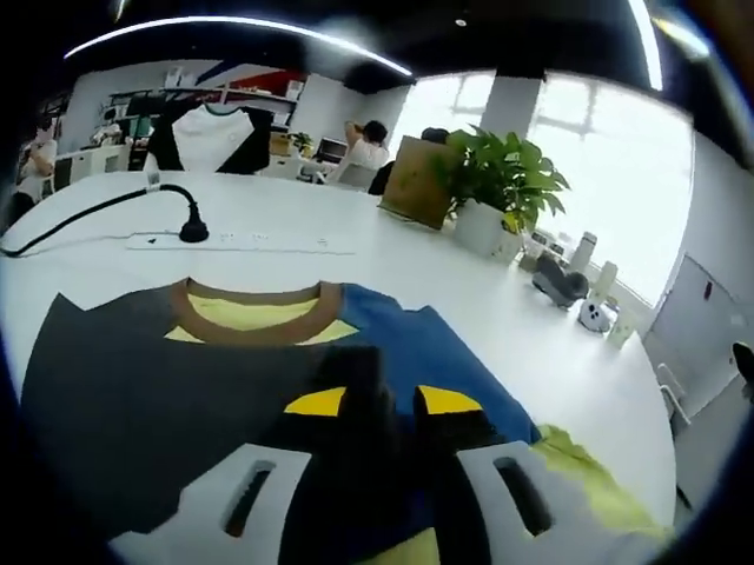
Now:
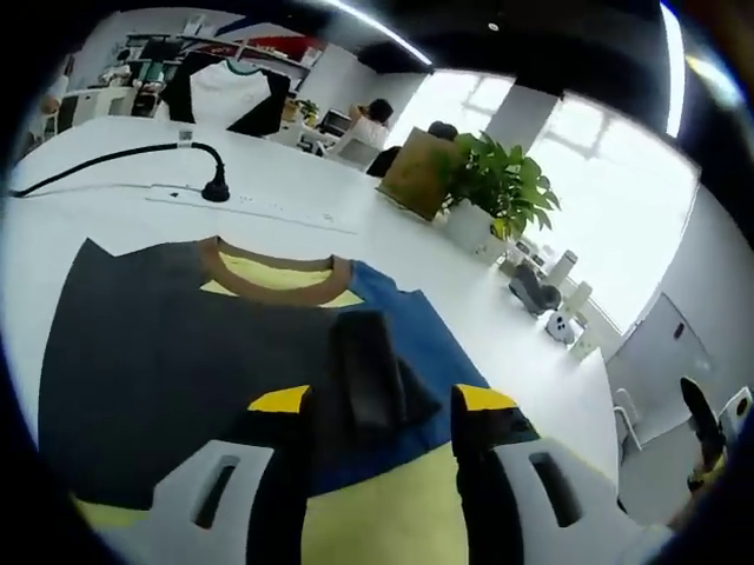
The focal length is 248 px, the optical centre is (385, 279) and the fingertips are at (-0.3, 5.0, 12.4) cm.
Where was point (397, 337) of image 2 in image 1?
[399, 366]
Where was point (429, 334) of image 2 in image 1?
[441, 354]
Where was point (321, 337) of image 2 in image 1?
[303, 380]
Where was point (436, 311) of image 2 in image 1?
[450, 326]
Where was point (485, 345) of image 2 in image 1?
[515, 353]
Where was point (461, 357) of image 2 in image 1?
[480, 372]
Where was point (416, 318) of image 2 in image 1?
[425, 338]
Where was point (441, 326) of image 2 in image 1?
[456, 342]
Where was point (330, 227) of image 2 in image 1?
[323, 251]
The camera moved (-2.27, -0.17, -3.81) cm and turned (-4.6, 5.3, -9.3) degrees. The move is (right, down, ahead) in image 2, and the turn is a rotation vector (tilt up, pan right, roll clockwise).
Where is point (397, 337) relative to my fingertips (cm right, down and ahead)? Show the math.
Match in image 1: (399, 366)
Lens distortion: small
Without the rotation = (399, 366) rotated by (4.6, -5.3, 9.3) degrees = (364, 344)
Parallax in x = 364 - 397 = -33 px
Pixels from centre = 364 - 385 = -21 px
Depth = (focal length * move right - pixels from centre * move ahead) / parallax = (248 * (-2.27) - (-21) * (-3.81)) / (-33) = (-562.96 - 80.01) / (-33) = -642.97 / (-33) = 19.5 cm
Right of the camera ~ 1.0 cm
Down from the camera ~ 4.7 cm
Offset = (right, down, depth) - fingertips = (1.0, 4.7, 19.5) - (-0.3, 5.0, 12.4) = (1.3, -0.3, 7.1) cm
Between the fingers? no
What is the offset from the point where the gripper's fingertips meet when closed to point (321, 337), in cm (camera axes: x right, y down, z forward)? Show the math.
Match in image 1: (303, 380)
Lens distortion: too large to triangulate
Depth by eye ~ 15.9 cm
Right of the camera ~ -4.3 cm
Down from the camera ~ 3.9 cm
Offset = (right, down, depth) - fingertips = (-4.3, 3.9, 15.9) - (-0.3, 5.0, 12.4) = (-4.0, -1.1, 3.5) cm
Between the fingers? no
